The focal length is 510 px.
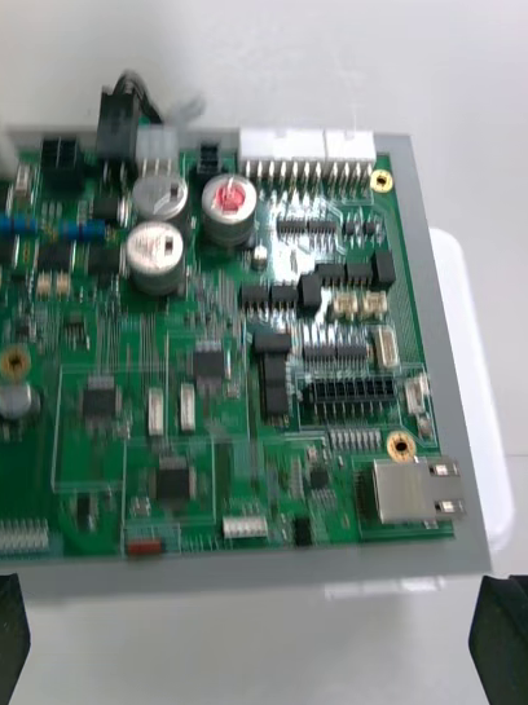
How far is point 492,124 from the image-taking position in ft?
1.365

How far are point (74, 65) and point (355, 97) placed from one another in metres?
0.224

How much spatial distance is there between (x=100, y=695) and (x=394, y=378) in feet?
0.766

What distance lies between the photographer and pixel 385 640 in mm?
283

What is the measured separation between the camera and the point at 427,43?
17.27 inches

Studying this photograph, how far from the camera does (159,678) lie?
0.267 meters

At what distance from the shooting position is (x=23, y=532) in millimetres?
140

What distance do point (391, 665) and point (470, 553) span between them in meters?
0.171

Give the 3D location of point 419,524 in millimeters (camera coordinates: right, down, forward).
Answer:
(46, 51, 151)

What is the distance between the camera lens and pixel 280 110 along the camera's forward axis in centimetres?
39.6

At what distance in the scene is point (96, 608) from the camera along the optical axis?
0.274m

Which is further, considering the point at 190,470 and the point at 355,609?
the point at 355,609

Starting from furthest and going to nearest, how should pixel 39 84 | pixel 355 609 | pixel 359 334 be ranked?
pixel 39 84 → pixel 355 609 → pixel 359 334

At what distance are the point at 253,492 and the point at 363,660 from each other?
19.0 cm

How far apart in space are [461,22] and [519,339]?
0.306 meters

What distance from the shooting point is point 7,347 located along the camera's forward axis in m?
0.157

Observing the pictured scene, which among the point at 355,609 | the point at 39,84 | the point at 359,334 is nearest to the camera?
the point at 359,334

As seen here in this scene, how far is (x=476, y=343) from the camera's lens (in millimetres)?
218

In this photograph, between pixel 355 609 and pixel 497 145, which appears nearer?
pixel 355 609

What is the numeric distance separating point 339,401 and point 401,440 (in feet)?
0.077

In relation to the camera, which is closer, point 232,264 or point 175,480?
point 175,480

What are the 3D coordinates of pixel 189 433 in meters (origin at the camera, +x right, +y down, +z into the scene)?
(-0.022, 0.025, 0.154)

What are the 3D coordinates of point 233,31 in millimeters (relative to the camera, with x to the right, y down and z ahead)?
(-26, -270, 419)
